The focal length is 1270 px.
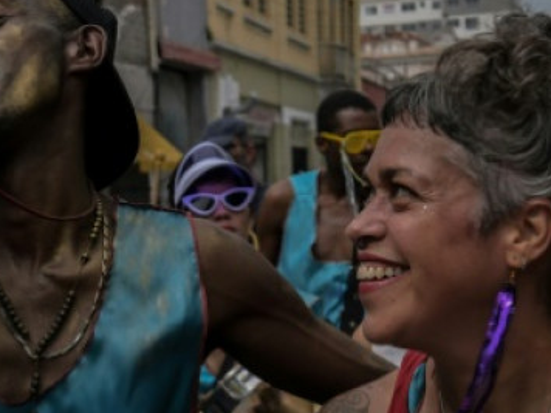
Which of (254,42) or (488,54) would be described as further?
(254,42)

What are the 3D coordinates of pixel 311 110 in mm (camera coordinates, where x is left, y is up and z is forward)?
(-1039, 2783, 37135)

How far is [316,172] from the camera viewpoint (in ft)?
21.0

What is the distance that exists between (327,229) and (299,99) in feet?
97.1

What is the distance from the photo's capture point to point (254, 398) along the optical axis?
13.1ft

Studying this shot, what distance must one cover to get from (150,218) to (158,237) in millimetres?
63

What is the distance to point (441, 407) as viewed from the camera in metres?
2.24

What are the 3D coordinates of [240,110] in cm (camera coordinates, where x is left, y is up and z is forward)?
(79, 217, 2878)

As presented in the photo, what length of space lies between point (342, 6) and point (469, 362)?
133 ft

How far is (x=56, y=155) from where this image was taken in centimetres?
240

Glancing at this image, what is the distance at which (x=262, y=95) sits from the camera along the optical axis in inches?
1249

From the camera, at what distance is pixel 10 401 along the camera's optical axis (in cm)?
223

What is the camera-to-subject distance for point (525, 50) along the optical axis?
2.08 meters

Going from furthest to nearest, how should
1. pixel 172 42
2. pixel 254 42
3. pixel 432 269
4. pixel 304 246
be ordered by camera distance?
pixel 254 42 > pixel 172 42 > pixel 304 246 > pixel 432 269

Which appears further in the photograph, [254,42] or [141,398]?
[254,42]

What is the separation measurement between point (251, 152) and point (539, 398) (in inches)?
267

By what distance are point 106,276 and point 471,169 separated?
0.72m

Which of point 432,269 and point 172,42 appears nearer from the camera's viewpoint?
point 432,269

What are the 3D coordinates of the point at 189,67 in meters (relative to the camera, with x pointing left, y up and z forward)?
(1.76, 2.85, 26.01)

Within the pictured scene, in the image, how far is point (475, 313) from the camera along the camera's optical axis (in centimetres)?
214

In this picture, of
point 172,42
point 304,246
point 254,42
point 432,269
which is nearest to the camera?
point 432,269

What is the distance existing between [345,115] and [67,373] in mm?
4047

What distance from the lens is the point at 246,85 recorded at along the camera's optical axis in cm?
3035
